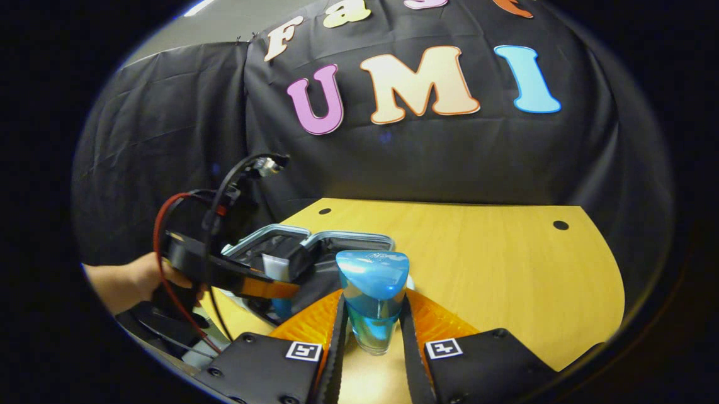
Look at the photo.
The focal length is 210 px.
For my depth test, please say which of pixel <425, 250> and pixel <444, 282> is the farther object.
pixel <425, 250>
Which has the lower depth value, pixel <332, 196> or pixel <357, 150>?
pixel <357, 150>
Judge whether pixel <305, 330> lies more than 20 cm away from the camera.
no
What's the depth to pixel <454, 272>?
approx. 38.6 cm
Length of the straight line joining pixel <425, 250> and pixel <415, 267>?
approx. 7.3 cm
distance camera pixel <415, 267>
approx. 43.8 cm
